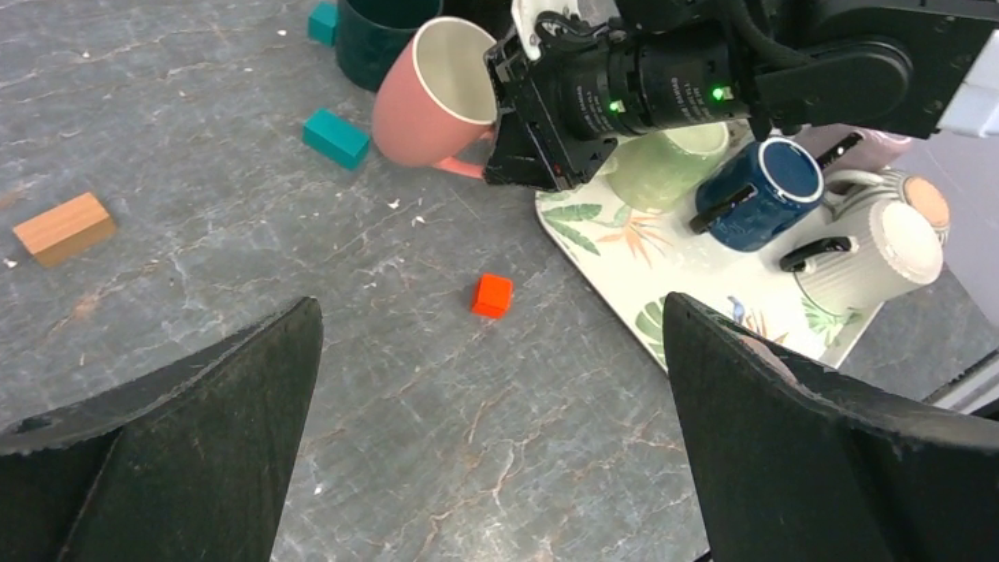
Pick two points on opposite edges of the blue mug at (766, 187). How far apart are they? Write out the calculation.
True size ~ 11.4 cm
Endpoints: (707, 232), (809, 156)
Size in the image = sqrt((809 - 707)**2 + (232 - 156)**2) = 127 px
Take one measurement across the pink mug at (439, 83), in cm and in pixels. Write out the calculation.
True size ~ 11.1 cm
Endpoints: (426, 166), (451, 17)
Size in the image = sqrt((451 - 426)**2 + (166 - 17)**2) = 151 px
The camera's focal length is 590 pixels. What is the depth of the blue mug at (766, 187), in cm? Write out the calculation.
Depth = focal length * true size / size in the image = 590 * 11.4 / 127 = 53.0 cm
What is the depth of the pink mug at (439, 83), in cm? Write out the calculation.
Depth = focal length * true size / size in the image = 590 * 11.1 / 151 = 43.4 cm
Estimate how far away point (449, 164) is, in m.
0.472
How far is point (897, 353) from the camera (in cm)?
60.2
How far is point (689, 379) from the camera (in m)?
0.128
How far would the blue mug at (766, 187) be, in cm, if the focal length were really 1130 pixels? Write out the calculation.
Depth = focal length * true size / size in the image = 1130 * 11.4 / 127 = 101.4 cm
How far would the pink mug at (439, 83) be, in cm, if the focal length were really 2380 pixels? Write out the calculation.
Depth = focal length * true size / size in the image = 2380 * 11.1 / 151 = 175.0 cm
